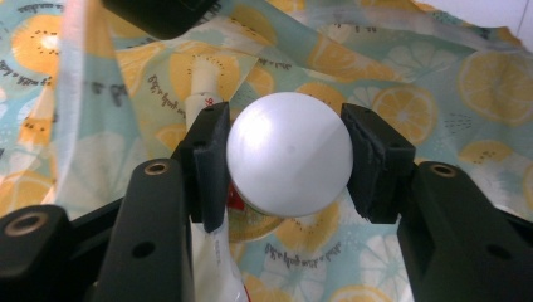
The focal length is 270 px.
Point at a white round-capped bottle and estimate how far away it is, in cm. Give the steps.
Location: (289, 154)
Opposite edges: (226, 154), (352, 154)
Span in pixels = 352 − 226 = 126 px
Real span ≈ 3.8 cm
Depth = focal length × real span ÷ span in pixels = 270 × 3.8 ÷ 126 = 8.1 cm
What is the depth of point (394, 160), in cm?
7.3
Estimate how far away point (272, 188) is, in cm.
7.5
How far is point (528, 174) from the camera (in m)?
0.176
